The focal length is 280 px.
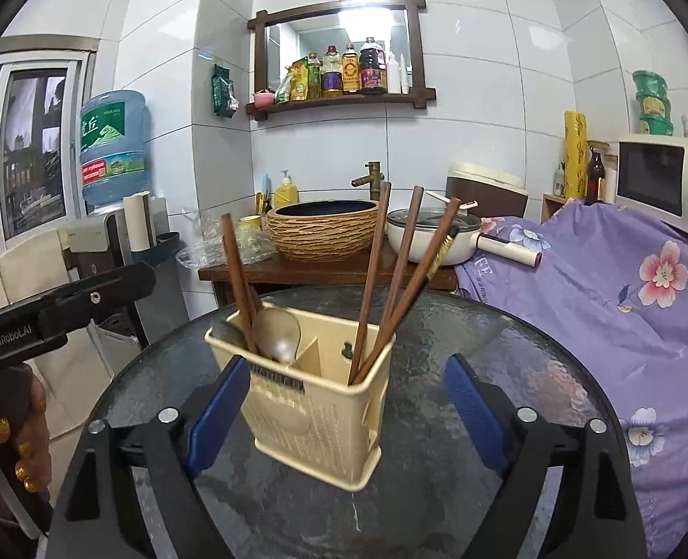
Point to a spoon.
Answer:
(277, 334)

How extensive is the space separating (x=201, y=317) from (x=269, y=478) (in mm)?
414

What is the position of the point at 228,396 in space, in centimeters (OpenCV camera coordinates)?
(-4.2, 4.3, 9.1)

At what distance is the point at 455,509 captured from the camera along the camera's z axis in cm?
18.2

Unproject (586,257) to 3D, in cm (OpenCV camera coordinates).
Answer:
(68.6, -6.4, 57.7)

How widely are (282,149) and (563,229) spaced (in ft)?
3.718

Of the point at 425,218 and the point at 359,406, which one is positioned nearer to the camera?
the point at 359,406

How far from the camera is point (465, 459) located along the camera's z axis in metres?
0.235

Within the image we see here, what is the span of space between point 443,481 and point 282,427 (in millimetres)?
169

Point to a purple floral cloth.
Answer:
(621, 295)

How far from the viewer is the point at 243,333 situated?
24.1cm

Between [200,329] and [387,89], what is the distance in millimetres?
976

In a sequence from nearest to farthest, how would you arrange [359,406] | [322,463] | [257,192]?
[359,406] → [322,463] → [257,192]

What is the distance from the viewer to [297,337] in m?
0.247

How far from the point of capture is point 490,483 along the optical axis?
200mm

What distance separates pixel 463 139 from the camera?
3.117 ft

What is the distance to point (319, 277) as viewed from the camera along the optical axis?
758mm

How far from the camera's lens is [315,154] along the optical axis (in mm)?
1080

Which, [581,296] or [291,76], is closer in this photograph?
[581,296]

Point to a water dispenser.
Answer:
(112,176)
